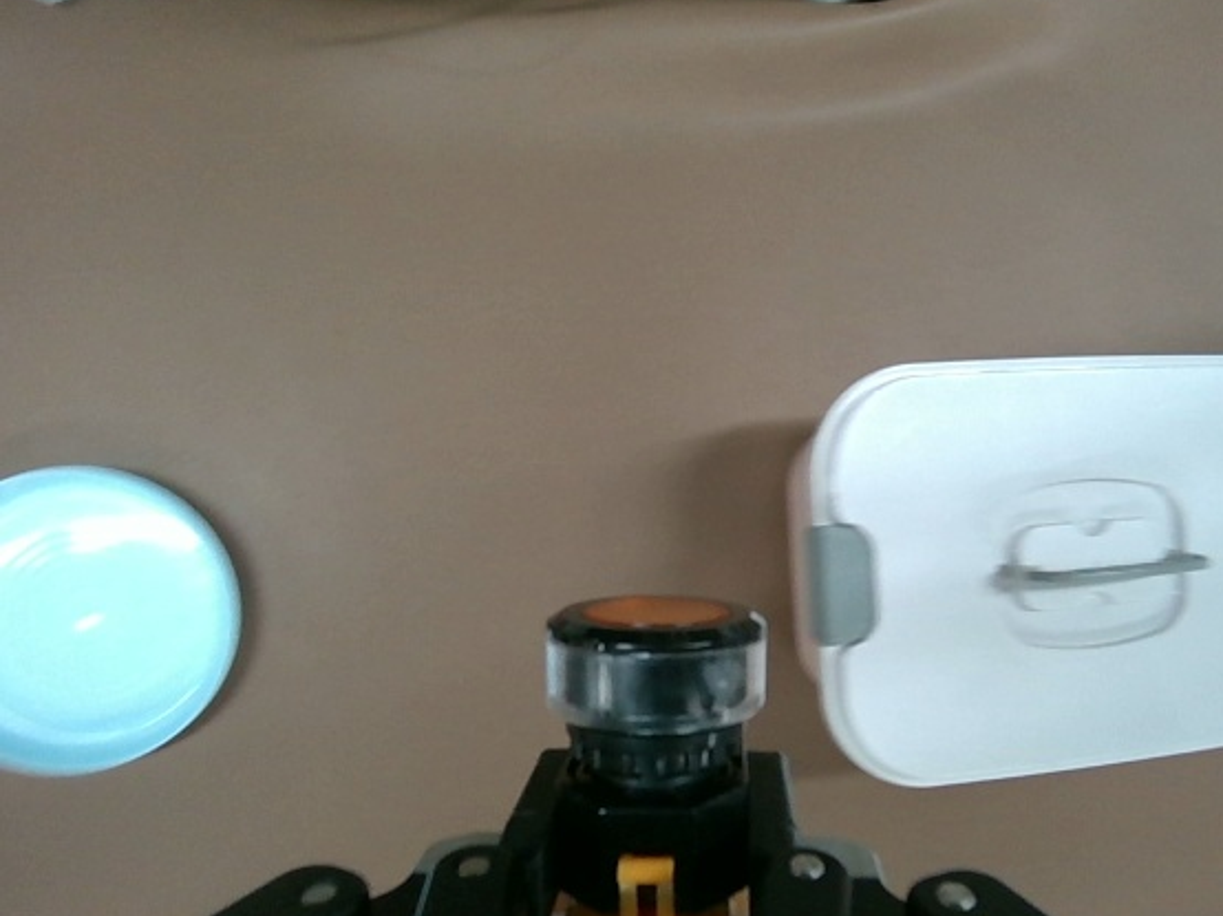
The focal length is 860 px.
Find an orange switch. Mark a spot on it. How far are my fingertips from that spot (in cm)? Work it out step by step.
Where the fingertips would meet: at (659, 829), depth ≈ 16.4 cm
Orange switch: at (654, 696), depth ≈ 12.5 cm
Forward = object depth - fingertip depth = 12.5 - 16.4 = -3.9 cm
Right of the fingertips ≈ 0.2 cm
Down from the fingertips ≈ -3.4 cm
Straight-line distance = √(forward² + right² + down²) = √((-3.9)² + 0.2² + (-3.4)²) = 5.2 cm
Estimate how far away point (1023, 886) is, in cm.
65.1
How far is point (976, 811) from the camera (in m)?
0.64
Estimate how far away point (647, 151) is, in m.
0.59
